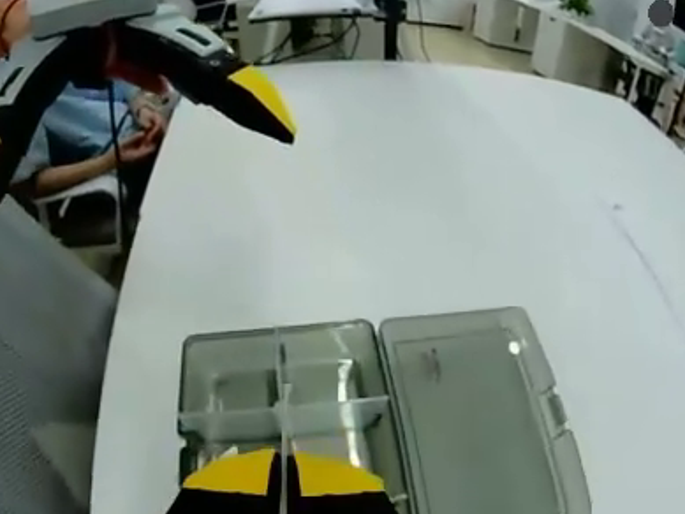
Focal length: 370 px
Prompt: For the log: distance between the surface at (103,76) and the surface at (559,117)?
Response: approx. 27.9 in

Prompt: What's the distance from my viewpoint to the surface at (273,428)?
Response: approx. 7.8 in

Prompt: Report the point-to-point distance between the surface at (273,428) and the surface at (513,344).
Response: approx. 6.6 in

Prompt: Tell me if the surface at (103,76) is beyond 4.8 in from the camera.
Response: yes

